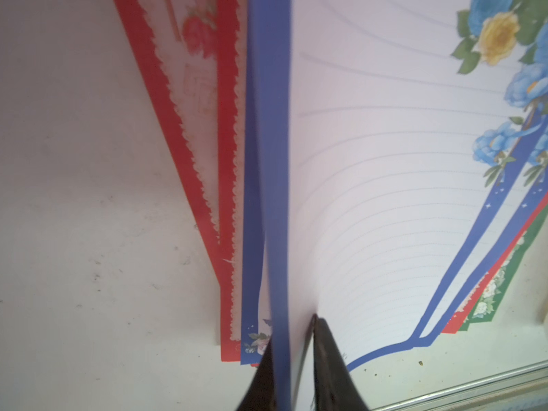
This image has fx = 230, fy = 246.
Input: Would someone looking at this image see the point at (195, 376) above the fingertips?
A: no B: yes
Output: A
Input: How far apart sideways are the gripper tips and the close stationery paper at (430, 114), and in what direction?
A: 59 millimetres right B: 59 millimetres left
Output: A
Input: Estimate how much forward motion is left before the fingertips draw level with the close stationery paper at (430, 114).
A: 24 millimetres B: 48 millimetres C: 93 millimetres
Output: B
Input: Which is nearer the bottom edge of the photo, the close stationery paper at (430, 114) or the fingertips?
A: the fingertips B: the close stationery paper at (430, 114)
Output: A
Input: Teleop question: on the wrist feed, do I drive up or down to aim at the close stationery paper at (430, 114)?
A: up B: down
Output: A
